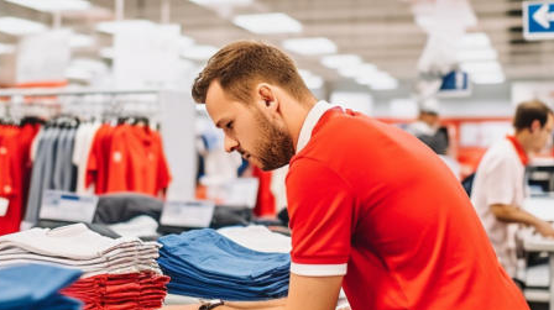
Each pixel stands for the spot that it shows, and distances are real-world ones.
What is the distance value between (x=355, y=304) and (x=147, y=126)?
161 inches

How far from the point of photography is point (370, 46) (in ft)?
53.2

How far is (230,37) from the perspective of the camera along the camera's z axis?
15842 millimetres

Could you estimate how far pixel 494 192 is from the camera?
16.3 ft

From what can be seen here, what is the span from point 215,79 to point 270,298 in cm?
64

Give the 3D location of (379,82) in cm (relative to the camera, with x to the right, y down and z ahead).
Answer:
(296, -212, 2145)

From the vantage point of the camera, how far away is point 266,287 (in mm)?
2000

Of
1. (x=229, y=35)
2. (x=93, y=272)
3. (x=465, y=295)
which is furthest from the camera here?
(x=229, y=35)

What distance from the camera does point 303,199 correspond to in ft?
5.14

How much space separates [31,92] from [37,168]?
22.6 inches

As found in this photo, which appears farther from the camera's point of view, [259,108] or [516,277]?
[516,277]

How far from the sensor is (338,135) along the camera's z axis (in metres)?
1.59

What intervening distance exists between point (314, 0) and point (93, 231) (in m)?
9.86

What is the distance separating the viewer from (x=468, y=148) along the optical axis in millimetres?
18617

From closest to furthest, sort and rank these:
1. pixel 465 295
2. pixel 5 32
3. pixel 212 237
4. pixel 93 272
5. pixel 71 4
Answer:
pixel 465 295
pixel 93 272
pixel 212 237
pixel 71 4
pixel 5 32

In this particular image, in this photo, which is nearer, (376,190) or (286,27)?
(376,190)

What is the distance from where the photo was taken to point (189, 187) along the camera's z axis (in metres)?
6.35

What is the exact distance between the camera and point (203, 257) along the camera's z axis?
208 cm

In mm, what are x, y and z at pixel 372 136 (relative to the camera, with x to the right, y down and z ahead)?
(209, -41, 1615)

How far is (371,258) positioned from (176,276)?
660 millimetres

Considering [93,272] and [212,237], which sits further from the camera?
[212,237]

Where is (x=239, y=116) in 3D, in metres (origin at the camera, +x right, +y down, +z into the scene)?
(-0.09, -0.09, 1.76)

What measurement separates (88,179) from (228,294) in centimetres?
355
